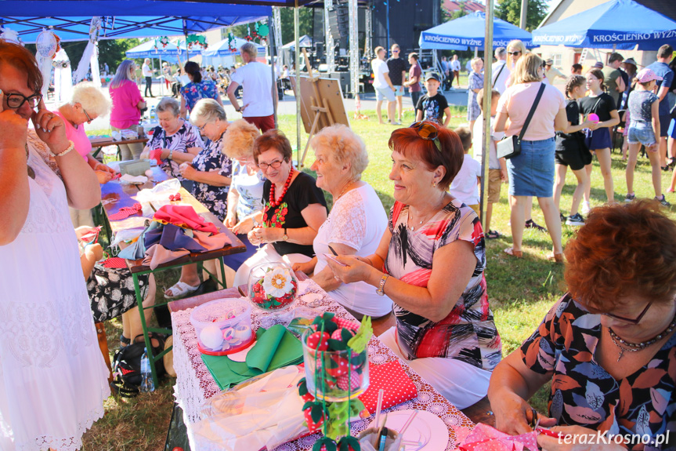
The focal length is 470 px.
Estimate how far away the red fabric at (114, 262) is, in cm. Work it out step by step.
Edges: (98, 262), (126, 263)
Real size ≈ 17.1 cm
Size in the image = √((126 - 98)² + (263 - 262)²) = 28 px
Distance = focal length × real size / size in the image = 470 × 17.1 / 28 = 287.0 cm
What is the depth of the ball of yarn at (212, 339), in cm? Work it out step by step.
Edges: (212, 324), (212, 350)
Real size ≈ 9.5 cm
Size in the image = 350 - 324 = 26 px
Distance = focal length × real size / size in the image = 470 × 9.5 / 26 = 171.7 cm
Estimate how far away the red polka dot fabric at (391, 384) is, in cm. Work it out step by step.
Edges: (359, 399), (411, 379)
Real size ≈ 17.7 cm
Size in the image = √((411 - 359)² + (399 - 379)²) = 56 px
Distance = focal length × real size / size in the image = 470 × 17.7 / 56 = 148.6 cm
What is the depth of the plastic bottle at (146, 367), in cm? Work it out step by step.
Edges: (146, 347), (146, 392)
Real size ≈ 27.0 cm
Size in the image = 392 - 347 = 45 px
Distance = focal length × real size / size in the image = 470 × 27.0 / 45 = 282.0 cm
